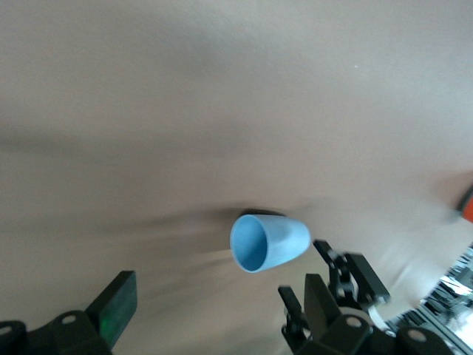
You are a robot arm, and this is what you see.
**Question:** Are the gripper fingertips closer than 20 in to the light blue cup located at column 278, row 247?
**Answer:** yes

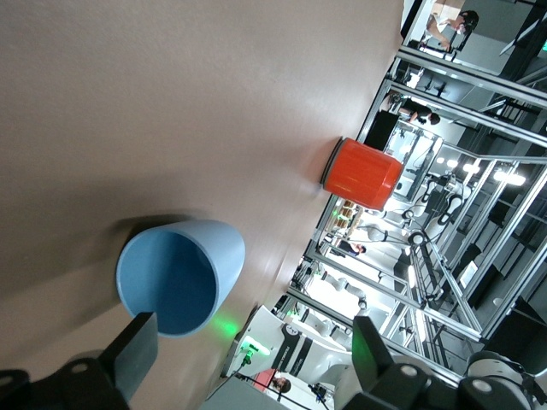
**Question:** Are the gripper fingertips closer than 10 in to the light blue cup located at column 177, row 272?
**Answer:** yes

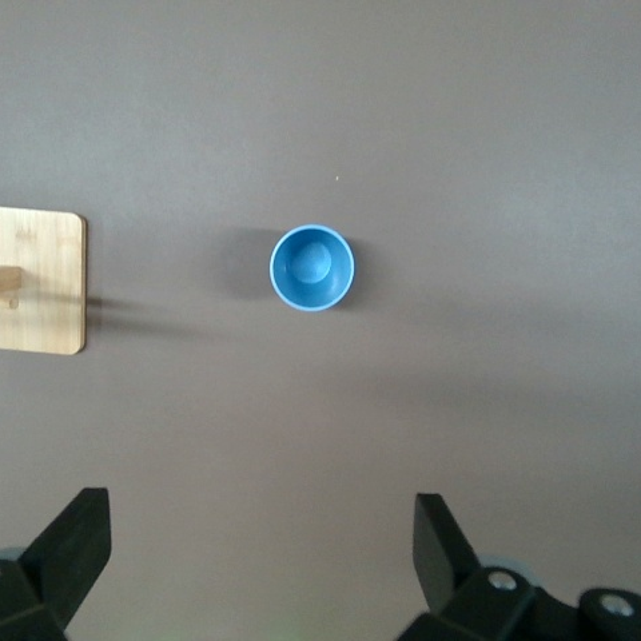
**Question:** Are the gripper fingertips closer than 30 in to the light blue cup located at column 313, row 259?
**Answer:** yes

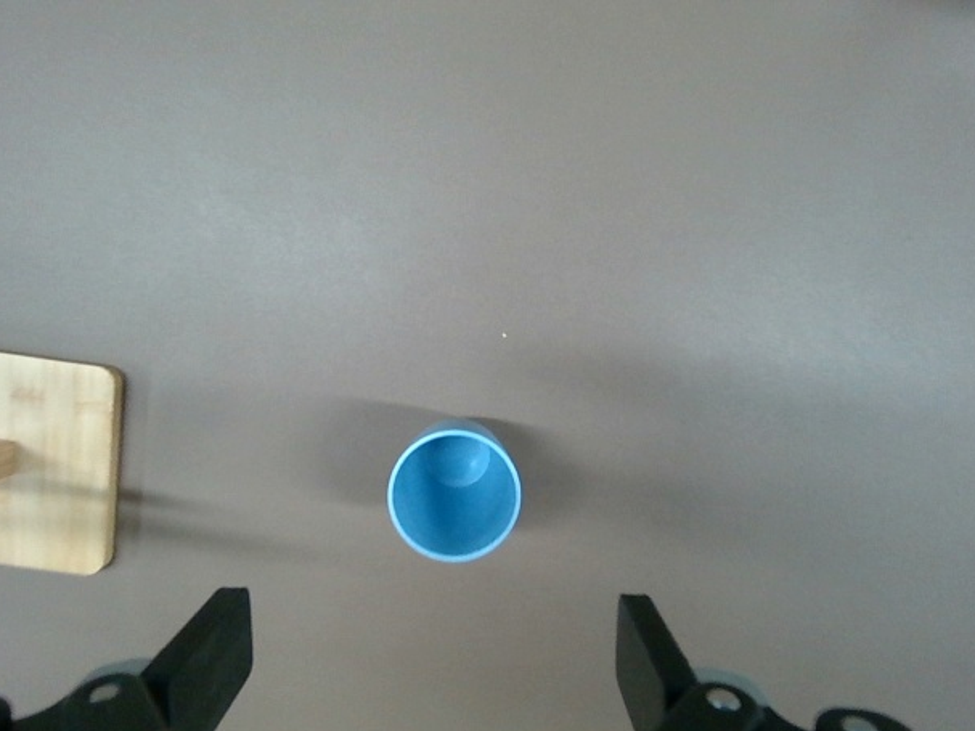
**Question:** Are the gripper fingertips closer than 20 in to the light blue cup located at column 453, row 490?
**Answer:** yes

